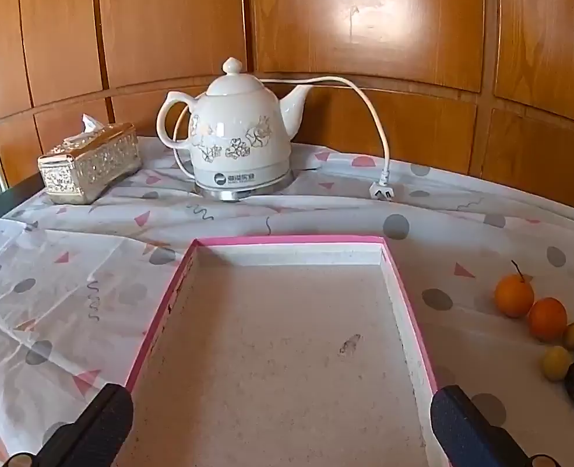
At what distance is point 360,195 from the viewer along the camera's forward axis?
49.2cm

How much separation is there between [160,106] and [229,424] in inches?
26.15

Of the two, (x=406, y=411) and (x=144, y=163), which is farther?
(x=144, y=163)

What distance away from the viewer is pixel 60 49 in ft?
2.286

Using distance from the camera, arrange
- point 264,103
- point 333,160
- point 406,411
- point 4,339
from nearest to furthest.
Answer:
point 406,411 < point 4,339 < point 264,103 < point 333,160

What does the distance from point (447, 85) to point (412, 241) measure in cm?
26.7

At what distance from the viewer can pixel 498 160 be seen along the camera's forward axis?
484 millimetres

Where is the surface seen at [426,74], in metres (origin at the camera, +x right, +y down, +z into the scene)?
(0.207, -0.244, 0.474)

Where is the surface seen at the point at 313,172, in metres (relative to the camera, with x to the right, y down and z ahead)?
(0.042, -0.098, 0.574)

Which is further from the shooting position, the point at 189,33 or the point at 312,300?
the point at 189,33

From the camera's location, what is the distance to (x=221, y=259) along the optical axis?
13.78 inches

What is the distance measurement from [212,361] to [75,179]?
0.441m

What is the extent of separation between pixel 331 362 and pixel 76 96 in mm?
883

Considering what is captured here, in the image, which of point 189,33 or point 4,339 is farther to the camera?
point 189,33

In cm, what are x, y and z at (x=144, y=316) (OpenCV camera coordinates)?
(-12.6, 7.2, 29.4)

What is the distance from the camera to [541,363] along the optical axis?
0.228 metres

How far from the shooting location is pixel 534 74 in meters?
0.398

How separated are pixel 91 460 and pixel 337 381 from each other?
7.37 inches

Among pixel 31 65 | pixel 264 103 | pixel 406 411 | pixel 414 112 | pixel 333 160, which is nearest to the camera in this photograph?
pixel 406 411

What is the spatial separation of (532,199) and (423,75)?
0.819ft

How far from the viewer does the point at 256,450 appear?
0.594 feet

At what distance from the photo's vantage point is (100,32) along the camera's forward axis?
64.0 centimetres

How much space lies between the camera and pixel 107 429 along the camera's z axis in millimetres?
75
